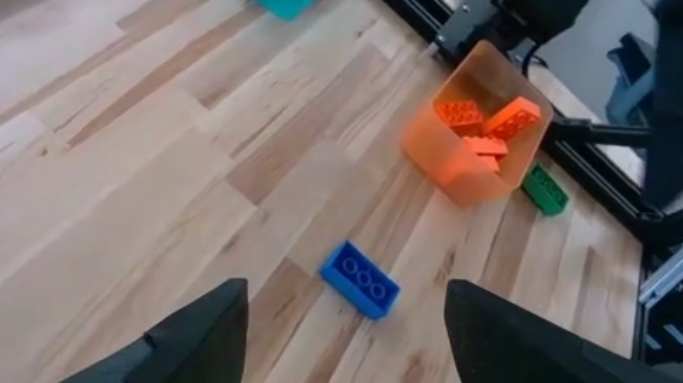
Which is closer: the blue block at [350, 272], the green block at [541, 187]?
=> The blue block
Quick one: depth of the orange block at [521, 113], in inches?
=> Approx. 21.3 inches
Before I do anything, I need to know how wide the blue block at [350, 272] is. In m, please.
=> Approx. 0.038 meters
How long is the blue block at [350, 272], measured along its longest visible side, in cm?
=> Approx. 7.0 centimeters
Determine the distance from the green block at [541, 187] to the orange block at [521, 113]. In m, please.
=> Approx. 0.097 meters
